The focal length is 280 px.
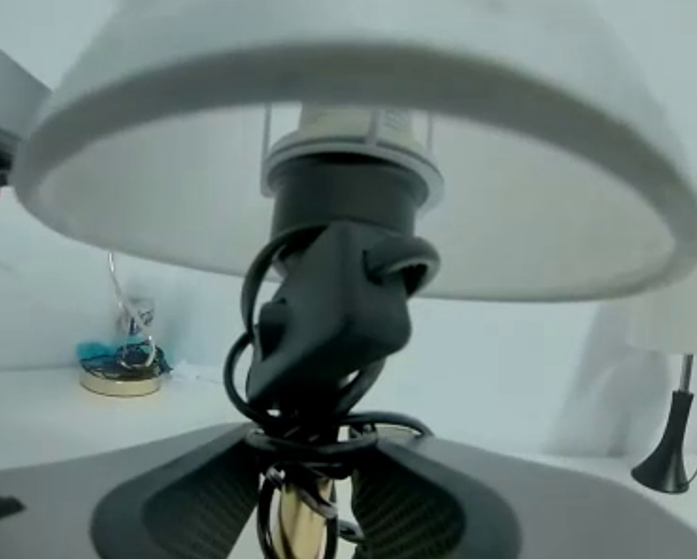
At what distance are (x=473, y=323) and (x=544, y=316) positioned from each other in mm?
128

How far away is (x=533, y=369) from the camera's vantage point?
447mm

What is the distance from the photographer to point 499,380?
0.459m

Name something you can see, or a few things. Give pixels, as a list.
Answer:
- coiled black cord [331, 308]
- brass stem [288, 546]

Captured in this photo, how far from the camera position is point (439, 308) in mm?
501

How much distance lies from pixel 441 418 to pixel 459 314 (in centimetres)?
18.6

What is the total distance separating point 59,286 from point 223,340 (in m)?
0.370

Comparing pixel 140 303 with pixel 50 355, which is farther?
pixel 140 303

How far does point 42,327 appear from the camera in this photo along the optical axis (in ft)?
1.133

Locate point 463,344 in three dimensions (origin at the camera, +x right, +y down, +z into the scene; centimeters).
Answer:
(20.2, 11.2, 48.3)

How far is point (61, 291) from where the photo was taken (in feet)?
1.256

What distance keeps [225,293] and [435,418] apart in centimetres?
51.2

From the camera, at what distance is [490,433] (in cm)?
44.8

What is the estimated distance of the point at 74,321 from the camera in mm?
411

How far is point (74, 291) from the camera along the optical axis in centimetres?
40.9

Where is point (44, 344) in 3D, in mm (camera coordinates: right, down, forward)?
(-564, 121, 348)
